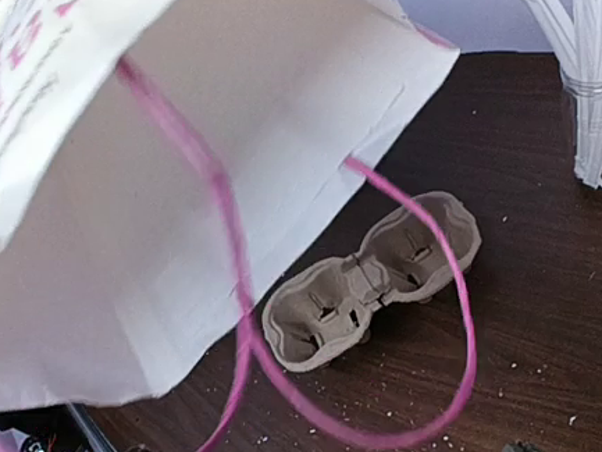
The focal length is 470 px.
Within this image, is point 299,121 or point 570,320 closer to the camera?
point 299,121

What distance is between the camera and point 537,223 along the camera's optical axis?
1.324ft

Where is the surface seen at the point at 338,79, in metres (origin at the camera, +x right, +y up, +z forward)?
(0.016, 0.062, 0.195)

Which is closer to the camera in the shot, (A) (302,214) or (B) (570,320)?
(A) (302,214)

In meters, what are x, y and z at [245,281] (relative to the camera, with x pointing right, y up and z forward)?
(-0.025, -0.025, 0.213)

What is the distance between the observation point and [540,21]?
11.82 inches

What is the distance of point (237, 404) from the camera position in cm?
44.8

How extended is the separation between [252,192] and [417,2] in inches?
22.00

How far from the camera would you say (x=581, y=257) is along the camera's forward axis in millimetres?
356

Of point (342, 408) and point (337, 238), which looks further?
point (337, 238)

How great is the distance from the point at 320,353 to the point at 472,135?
31.3cm

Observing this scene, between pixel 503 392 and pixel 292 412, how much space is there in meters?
0.191

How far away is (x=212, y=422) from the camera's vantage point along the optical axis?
1.485 ft

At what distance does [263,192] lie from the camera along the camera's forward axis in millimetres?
206

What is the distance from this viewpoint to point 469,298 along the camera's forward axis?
15.55 inches

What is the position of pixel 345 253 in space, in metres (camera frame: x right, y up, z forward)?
(0.048, -0.030, 0.509)

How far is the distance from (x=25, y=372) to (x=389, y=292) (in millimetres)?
308

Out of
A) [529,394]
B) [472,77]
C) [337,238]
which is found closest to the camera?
[529,394]

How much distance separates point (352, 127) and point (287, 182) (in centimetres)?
3.7

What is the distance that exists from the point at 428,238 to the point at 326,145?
0.268m

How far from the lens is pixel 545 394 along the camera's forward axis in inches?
12.04

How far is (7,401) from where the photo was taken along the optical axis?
14.6cm

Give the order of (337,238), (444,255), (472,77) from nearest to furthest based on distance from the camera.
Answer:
1. (444,255)
2. (337,238)
3. (472,77)
